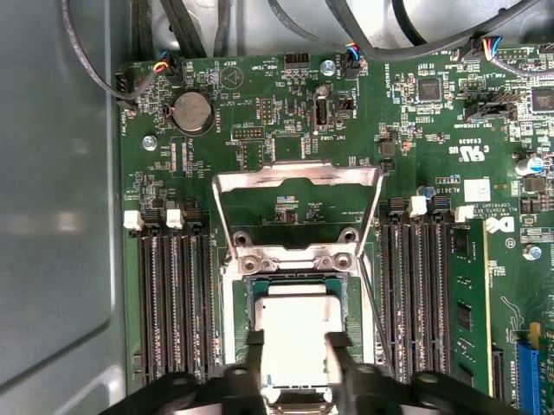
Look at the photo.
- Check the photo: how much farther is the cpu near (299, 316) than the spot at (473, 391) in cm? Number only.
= 6.8
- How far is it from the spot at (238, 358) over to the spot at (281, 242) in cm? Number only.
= 6.4
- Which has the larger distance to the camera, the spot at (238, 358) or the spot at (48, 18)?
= spot at (238, 358)
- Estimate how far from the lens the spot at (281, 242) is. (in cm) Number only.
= 17.7
